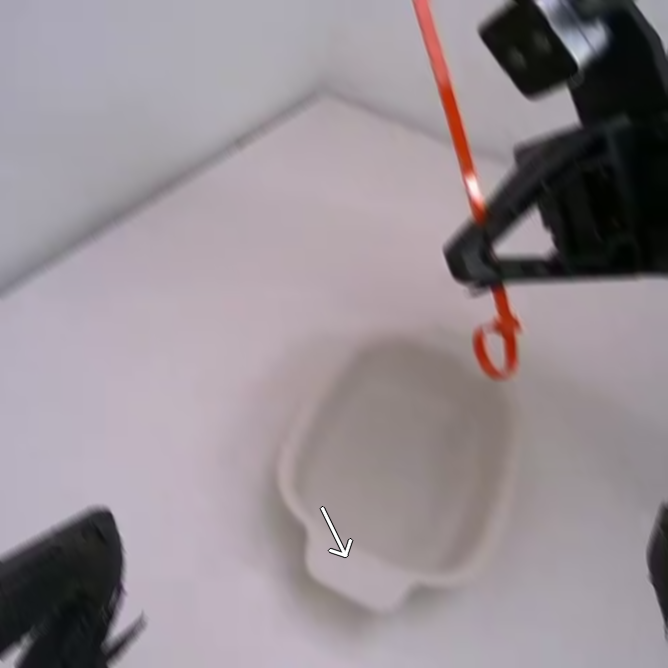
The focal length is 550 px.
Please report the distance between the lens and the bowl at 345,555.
Around 11.7 inches
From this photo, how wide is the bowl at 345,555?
Around 5.9 inches
